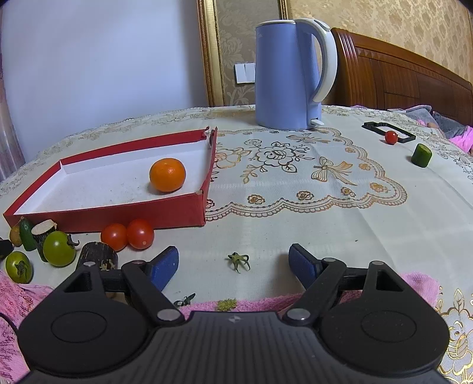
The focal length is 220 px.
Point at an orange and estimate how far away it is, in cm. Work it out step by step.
Position in the image: (166, 172)
Opposite edges: (167, 158), (167, 192)
Apparent span = 192 - 158 = 34 px
Actual span ≈ 3.9 cm
Depth = focal length * actual span / apparent span = 220 * 3.9 / 34 = 25.2 cm
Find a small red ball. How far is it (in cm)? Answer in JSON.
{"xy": [390, 136], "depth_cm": 32.8}
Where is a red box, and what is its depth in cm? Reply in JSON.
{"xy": [79, 182], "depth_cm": 30.6}
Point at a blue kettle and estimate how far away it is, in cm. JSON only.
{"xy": [291, 89], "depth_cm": 37.2}
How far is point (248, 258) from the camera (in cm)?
16.2
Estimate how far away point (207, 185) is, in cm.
19.8
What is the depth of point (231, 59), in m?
0.795
